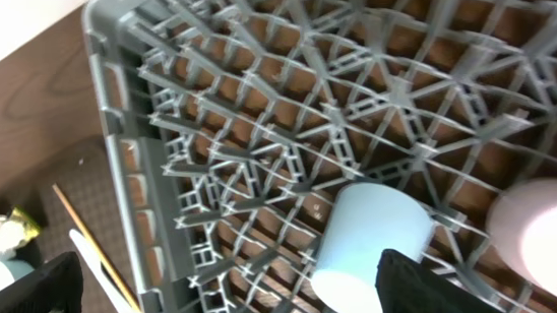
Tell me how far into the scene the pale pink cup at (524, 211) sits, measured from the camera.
197 mm
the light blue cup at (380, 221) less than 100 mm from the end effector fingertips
no
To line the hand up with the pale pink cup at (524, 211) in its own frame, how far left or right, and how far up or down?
right by 176 mm, down by 40 mm
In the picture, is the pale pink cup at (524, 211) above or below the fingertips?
above
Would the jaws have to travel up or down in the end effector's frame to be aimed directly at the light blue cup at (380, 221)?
down
